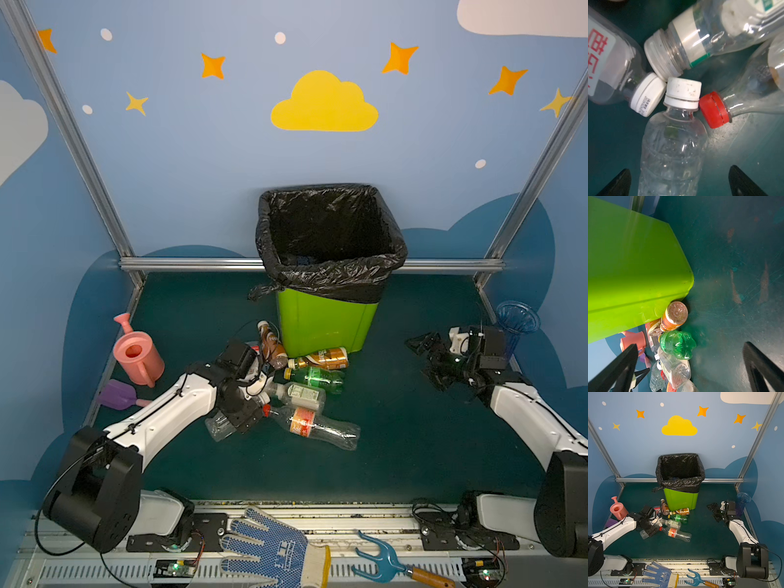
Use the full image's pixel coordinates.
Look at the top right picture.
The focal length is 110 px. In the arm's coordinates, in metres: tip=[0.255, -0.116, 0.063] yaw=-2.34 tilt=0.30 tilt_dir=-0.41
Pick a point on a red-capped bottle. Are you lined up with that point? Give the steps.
Red-capped bottle: pixel (778, 77)
Where the gripper would land: (681, 142)
Offset right in the image ≈ 0.074 m
Offset up in the image ≈ 0.073 m
Image right, in the arm's axes = (cos(yaw), sin(yaw)) = (cos(-2.34), sin(-2.34)) = (-0.696, -0.718)
Image up, in the arm's axes = (-sin(yaw), cos(yaw)) = (0.718, -0.696)
Move = offset right · image right + offset up · image up = 0.074 · (-0.696, -0.718) + 0.073 · (0.718, -0.696) = (0.001, -0.104) m
Target = tip + move = (0.255, -0.116) + (0.001, -0.104) = (0.256, -0.220) m
Distance to move = √(0.001² + (-0.104)²) = 0.104 m
Lined up (within 0.02 m)? 0.104 ≥ 0.02, so no
